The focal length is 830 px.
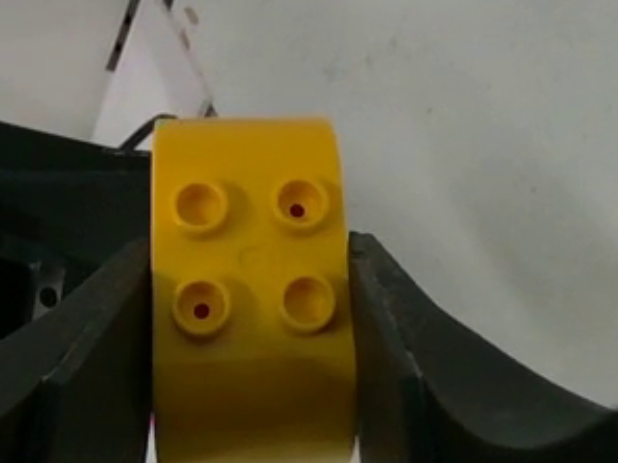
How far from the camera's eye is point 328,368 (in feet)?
0.42

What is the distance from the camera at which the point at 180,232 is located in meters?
0.13

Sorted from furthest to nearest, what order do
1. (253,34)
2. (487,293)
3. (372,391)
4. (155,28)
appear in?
(155,28) > (253,34) > (487,293) > (372,391)

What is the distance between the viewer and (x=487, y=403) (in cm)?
7.7

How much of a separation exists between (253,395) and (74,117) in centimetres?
68.8

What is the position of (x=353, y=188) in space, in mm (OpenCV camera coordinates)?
(21, -21, 396)

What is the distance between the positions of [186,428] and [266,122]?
0.170ft

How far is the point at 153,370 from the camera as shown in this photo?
0.414 feet

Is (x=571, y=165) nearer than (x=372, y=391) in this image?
No

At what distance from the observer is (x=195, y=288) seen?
0.419ft

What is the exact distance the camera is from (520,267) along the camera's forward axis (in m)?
0.30

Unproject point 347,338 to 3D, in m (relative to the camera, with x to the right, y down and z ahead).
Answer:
(0.006, 0.016, 0.128)

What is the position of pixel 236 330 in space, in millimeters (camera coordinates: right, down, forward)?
(-11, 15, 127)

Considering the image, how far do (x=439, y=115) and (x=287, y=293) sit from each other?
233mm

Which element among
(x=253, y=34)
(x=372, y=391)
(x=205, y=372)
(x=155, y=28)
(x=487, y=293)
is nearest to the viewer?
(x=372, y=391)

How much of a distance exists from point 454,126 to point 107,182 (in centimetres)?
18.0

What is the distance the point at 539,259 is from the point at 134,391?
20.9 centimetres

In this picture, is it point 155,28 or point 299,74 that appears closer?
point 299,74

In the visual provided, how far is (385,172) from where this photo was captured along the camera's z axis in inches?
14.81

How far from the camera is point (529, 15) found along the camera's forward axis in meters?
0.30

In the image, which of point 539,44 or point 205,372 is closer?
point 205,372

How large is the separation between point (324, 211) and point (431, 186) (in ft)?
0.73

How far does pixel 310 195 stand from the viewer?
0.443 feet
